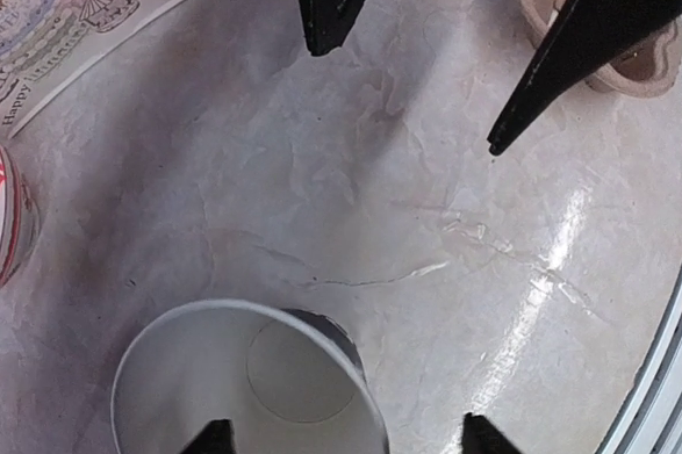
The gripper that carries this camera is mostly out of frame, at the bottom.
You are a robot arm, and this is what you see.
In this image, the cup near (275,372) sits on the gripper's left.
In this image, the red-patterned bowl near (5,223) sits on the gripper's left.
Along where the gripper points, the separation between its tips and the red-patterned bowl is 0.107 meters.
Along the camera's viewing axis, the cup near (275,372) is 0.215 meters out.
